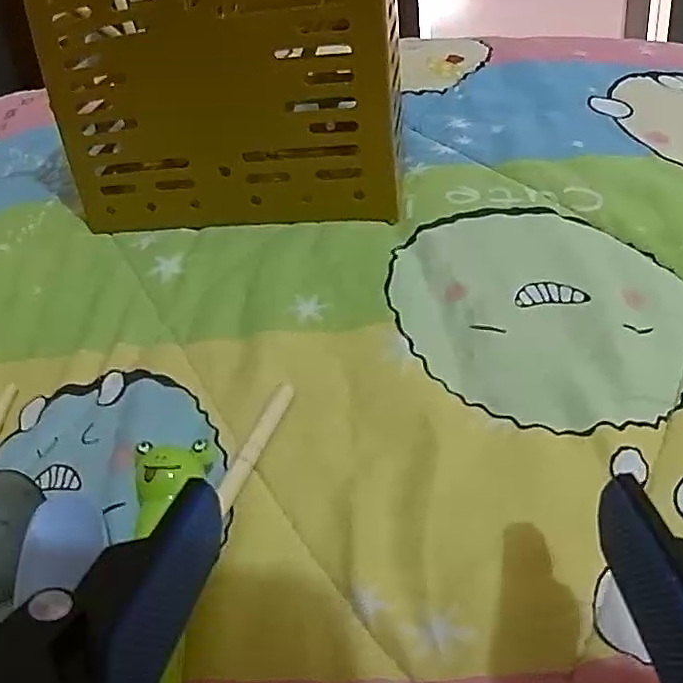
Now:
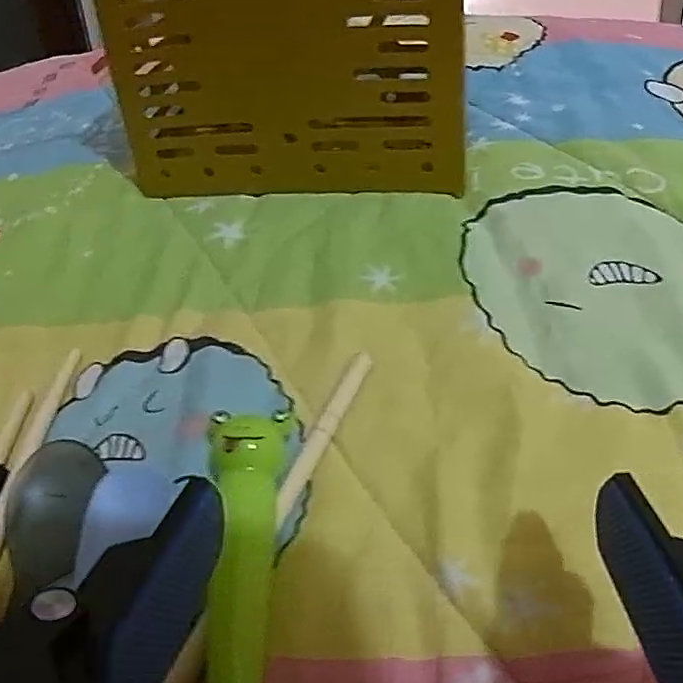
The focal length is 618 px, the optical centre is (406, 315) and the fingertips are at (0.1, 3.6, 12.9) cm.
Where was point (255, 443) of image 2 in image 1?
[173, 472]
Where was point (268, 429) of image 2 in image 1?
[186, 459]
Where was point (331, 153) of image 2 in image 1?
[265, 185]
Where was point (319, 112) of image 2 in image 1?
[252, 144]
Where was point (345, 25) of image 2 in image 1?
[273, 58]
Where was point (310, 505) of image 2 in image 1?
[230, 532]
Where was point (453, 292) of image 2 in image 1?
[378, 320]
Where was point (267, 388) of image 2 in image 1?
[195, 419]
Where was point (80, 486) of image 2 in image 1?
[21, 513]
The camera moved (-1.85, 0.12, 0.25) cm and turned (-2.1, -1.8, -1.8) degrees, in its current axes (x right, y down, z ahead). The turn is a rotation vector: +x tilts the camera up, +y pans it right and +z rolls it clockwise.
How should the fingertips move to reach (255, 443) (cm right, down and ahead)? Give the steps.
Same point in image 1: (173, 472)
Lens distortion: too large to triangulate
Depth ~ 14.3 cm
Right of the camera ~ -3.6 cm
Down from the camera ~ 3.1 cm
From the fingertips = (right, down, depth) - fingertips = (-3.6, 3.1, 14.3) - (0.1, 3.6, 12.9) = (-3.7, -0.5, 1.4) cm
If I closed now, would that point be between the fingertips? maybe
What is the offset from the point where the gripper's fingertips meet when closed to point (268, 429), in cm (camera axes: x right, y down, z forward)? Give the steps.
Same point in image 1: (186, 459)
Lens distortion: too large to triangulate
Depth ~ 14.7 cm
Right of the camera = (x - centre x) * depth / focal length = (268 - 406) * 14.7 / 618 = -3.3 cm
Down from the camera = (y - centre y) * depth / focal length = (429 - 315) * 14.7 / 618 = 2.7 cm
From the fingertips = (right, down, depth) - fingertips = (-3.3, 2.7, 14.7) - (0.1, 3.6, 12.9) = (-3.4, -0.9, 1.8) cm
If I closed now, would that point be between the fingertips? no
